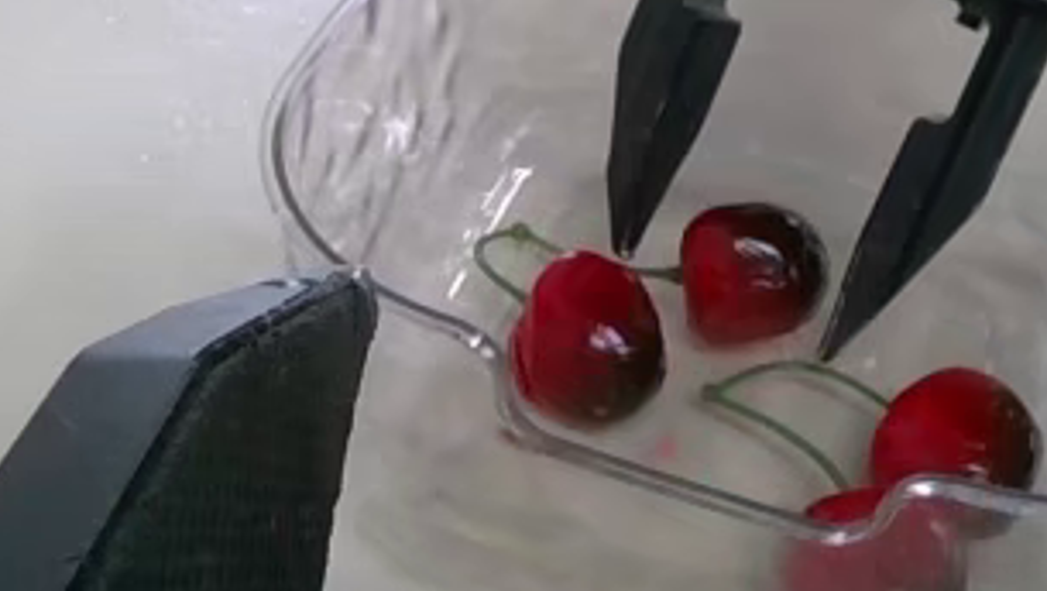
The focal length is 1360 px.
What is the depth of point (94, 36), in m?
0.318
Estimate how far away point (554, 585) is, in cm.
22.5
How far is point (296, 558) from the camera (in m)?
0.084
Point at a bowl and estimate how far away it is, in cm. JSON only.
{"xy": [441, 115], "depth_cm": 30.0}
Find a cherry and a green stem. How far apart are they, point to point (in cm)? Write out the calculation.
Cherry: pixel (753, 259), depth ≈ 26.5 cm
Green stem: pixel (715, 396), depth ≈ 26.9 cm
Gap across the image ≈ 2.8 cm
Depth gap = 26.9 − 26.5 = 0.4 cm
Total distance = √(gap across the image² + depth gap²) = √(2.8² + 0.4²) = 2.8 cm
